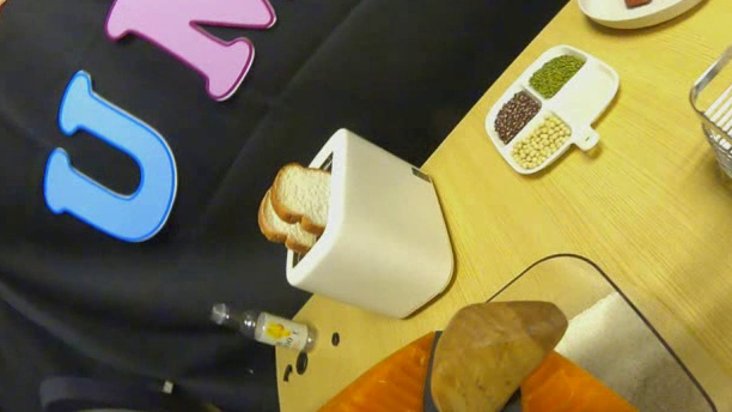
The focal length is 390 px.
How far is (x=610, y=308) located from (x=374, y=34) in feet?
1.81

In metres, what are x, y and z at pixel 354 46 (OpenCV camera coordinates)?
(-0.030, -0.288, 0.574)

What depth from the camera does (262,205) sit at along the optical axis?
16.46 inches

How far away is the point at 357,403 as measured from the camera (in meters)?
0.09

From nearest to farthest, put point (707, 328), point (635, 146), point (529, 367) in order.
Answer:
point (529, 367) → point (707, 328) → point (635, 146)

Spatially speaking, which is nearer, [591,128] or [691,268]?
[691,268]

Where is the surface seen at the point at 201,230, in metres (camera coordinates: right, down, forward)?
(-0.326, 0.060, 0.703)

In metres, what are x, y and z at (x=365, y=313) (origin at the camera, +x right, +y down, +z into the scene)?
(-0.008, 0.186, 0.575)

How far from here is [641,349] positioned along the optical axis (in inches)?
7.97

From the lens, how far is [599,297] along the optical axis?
25.5 cm

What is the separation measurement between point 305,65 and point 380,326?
46.3 centimetres

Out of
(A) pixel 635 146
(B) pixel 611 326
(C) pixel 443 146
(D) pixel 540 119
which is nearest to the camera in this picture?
(B) pixel 611 326

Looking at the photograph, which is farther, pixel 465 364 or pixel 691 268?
pixel 691 268

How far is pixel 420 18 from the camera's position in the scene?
561 millimetres

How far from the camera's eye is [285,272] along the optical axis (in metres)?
0.78

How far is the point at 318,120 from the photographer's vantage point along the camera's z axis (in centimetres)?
63.4

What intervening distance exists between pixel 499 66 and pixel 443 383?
66.6 cm

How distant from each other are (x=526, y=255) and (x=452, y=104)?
15.60 inches

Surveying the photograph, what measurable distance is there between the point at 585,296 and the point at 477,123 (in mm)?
348

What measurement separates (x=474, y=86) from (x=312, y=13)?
321 millimetres

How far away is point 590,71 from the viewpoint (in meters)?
0.35

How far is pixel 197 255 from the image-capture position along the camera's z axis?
0.73 m

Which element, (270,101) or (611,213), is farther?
(270,101)
